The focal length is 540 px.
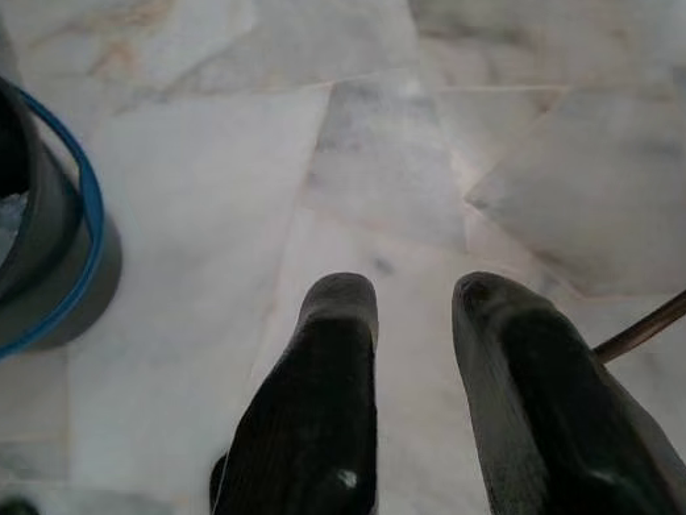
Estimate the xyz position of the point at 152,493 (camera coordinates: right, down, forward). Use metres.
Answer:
(-0.232, 0.286, 0.643)

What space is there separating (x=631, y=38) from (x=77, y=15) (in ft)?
2.822

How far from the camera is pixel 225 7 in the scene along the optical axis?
779 mm

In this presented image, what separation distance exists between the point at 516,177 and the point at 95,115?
603 mm

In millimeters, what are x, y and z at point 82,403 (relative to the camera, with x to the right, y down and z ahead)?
(-326, 183, 660)

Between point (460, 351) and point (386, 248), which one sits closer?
point (460, 351)

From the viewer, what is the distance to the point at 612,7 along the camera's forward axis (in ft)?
2.783

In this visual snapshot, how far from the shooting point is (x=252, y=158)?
2.400ft

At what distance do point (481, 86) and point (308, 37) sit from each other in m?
0.262

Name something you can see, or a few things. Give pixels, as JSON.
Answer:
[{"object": "bin", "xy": [8, 227]}]

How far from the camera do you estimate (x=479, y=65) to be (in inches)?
31.04

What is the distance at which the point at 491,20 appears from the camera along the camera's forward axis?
0.810 m

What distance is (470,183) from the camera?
74.4cm

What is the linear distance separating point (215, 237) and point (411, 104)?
13.14 inches

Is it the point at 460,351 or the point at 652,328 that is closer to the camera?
the point at 460,351

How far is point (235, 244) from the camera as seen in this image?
27.86 inches

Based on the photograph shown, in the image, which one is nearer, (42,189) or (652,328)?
(42,189)

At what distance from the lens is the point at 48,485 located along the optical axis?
63.9 cm
